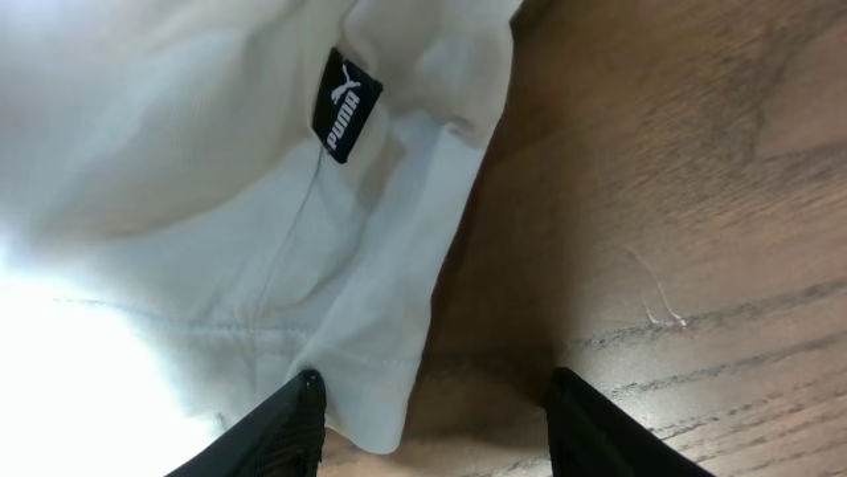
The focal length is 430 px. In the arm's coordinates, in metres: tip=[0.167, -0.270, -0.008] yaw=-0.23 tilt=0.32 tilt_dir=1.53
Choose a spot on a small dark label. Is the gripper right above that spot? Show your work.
Small dark label: at (348, 93)
Spot straight below the gripper: (424, 384)
Offset right in the picture ≈ -0.012 m
Offset up in the picture ≈ 0.061 m
Picture right, in the arm's axes = (cos(yaw), sin(yaw)) = (cos(-0.23), sin(-0.23)) = (0.974, -0.228)
Picture up, in the arm's axes = (-sin(yaw), cos(yaw)) = (0.228, 0.974)
Move = offset right * picture right + offset up * picture up = -0.012 * (0.974, -0.228) + 0.061 * (0.228, 0.974) = (0.002, 0.062) m
Target = tip + move = (0.167, -0.270) + (0.002, 0.062) = (0.169, -0.208) m
Distance to move = sqrt(0.002^2 + 0.062^2) = 0.062 m
Lined up (within 0.02 m)? 0.062 >= 0.02, so no
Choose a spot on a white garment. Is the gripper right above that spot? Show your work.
White garment: at (221, 260)
Spot straight below the gripper: (424, 384)
Offset right in the picture ≈ -0.043 m
Offset up in the picture ≈ 0.029 m
Picture right, in the arm's axes = (cos(yaw), sin(yaw)) = (cos(-0.23), sin(-0.23)) = (0.974, -0.228)
Picture up, in the arm's axes = (-sin(yaw), cos(yaw)) = (0.228, 0.974)
Move = offset right * picture right + offset up * picture up = -0.043 * (0.974, -0.228) + 0.029 * (0.228, 0.974) = (-0.035, 0.038) m
Target = tip + move = (0.167, -0.270) + (-0.035, 0.038) = (0.132, -0.232) m
Distance to move = sqrt((-0.035)^2 + 0.038^2) = 0.052 m
Lined up (within 0.02 m)? 0.052 >= 0.02, so no
